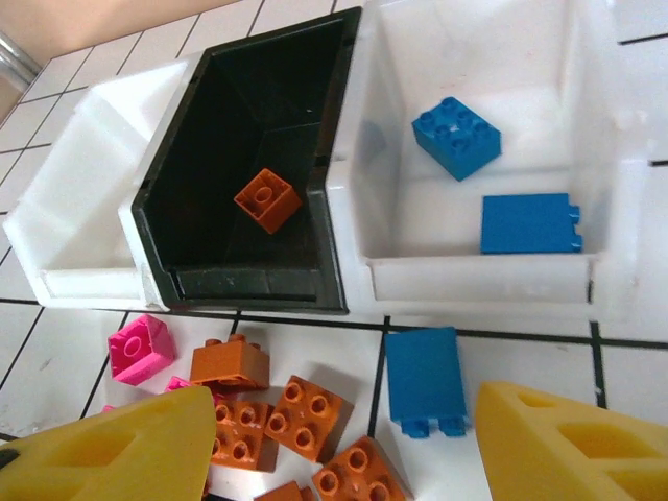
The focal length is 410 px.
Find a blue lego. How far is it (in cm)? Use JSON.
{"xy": [462, 141], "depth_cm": 24.0}
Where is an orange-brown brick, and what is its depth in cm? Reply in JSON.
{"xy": [309, 418], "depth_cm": 19.8}
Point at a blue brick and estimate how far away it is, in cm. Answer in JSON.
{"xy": [520, 223], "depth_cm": 19.0}
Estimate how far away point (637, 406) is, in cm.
17.0
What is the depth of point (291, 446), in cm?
19.4
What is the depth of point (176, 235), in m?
0.250
